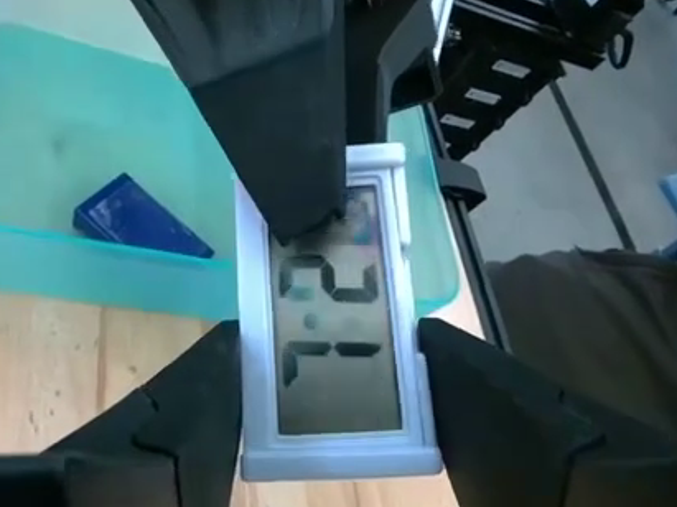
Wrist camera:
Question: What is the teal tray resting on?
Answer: The teal tray is resting on a light wooden surface.

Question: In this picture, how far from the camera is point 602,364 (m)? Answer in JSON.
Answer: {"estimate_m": 0.602}

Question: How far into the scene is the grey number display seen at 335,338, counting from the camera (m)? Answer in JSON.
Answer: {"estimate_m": 0.100}

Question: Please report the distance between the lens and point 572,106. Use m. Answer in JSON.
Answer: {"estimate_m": 2.051}

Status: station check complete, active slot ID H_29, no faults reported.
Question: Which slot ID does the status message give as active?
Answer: The active slot ID is H_29.

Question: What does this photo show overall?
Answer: A black gripper holds a small white-framed digital display above a light wooden surface. Behind it is a translucent teal tray with a dark blue wedge-shaped object in it. Black equipment and a grey floor are visible on the right.

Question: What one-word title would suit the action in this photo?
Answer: Gripping

